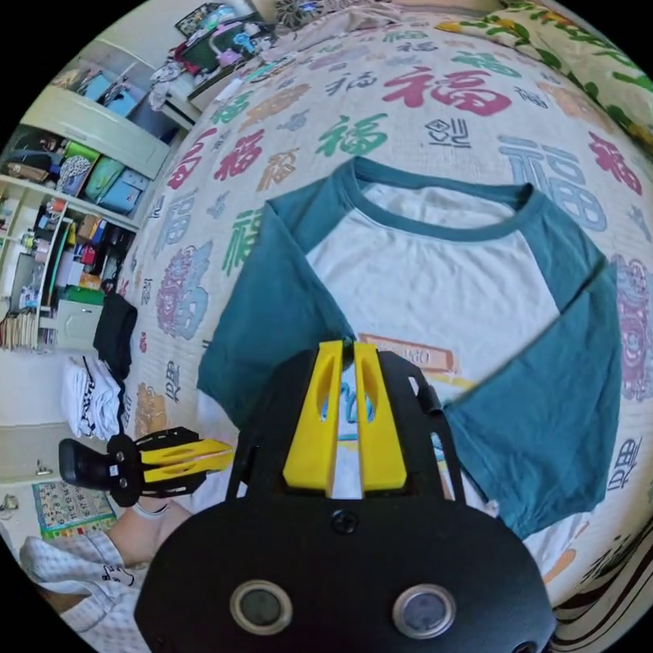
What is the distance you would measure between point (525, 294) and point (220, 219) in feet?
1.302

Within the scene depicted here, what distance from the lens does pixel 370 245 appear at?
19.6 centimetres

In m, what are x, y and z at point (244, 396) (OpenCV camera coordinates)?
(-0.091, 0.075, 0.232)

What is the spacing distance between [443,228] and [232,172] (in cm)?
36.2

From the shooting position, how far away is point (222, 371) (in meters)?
0.251

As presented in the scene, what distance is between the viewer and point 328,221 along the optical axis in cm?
21.4

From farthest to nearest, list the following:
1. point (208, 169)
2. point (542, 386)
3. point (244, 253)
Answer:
point (208, 169), point (244, 253), point (542, 386)

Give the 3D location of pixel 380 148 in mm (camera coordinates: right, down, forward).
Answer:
(57, -211, 213)

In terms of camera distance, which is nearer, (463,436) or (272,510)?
(272,510)

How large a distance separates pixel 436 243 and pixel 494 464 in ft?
0.641

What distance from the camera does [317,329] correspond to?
20.7 centimetres

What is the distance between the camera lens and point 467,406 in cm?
14.6

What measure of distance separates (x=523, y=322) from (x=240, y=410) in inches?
11.42

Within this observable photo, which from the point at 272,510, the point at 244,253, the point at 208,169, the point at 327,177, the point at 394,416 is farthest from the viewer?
the point at 208,169

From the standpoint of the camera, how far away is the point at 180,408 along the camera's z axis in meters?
0.298

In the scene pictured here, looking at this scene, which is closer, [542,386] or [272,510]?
[272,510]

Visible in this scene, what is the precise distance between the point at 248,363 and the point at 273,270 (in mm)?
102

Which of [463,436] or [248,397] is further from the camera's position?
[248,397]

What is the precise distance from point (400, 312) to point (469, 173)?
0.168m

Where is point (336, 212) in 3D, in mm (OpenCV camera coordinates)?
(9, -115, 211)

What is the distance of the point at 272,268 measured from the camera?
0.234 meters

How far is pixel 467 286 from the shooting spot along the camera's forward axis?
159 millimetres

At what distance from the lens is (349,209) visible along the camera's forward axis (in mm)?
207
